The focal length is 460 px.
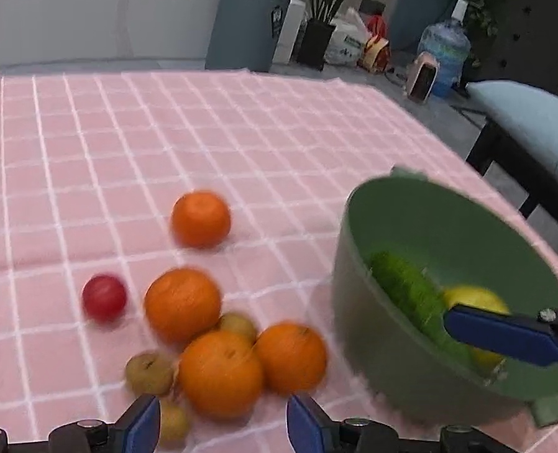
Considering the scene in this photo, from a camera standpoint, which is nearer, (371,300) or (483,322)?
(483,322)

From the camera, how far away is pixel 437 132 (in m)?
1.914

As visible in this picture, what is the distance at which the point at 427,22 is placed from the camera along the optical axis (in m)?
2.432

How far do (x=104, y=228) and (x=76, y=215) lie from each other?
2.7 centimetres

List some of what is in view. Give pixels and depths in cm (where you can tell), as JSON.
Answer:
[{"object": "cucumber", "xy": [407, 289], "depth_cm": 29.1}, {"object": "red tomato", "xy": [104, 298], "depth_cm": 25.2}, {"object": "green colander bowl", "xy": [407, 227], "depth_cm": 36.2}, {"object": "yellow fruit", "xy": [476, 301]}]

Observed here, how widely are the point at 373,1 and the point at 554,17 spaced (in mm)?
1286

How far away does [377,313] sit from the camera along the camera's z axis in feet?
0.768

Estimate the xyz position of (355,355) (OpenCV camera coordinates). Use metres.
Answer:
(0.047, 0.076, 0.267)

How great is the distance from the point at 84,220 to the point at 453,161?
1.640 feet

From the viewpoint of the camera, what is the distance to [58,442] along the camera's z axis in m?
0.083

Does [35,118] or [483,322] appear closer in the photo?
[483,322]

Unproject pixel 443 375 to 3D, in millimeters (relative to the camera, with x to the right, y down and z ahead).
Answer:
(84, 71, 213)

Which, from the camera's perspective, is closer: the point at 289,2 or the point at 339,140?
the point at 339,140

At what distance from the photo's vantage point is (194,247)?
32.5 cm

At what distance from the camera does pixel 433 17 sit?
2.417 m

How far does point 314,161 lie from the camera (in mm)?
487

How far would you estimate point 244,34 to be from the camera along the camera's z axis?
153.1 centimetres

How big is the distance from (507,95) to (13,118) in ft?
2.448
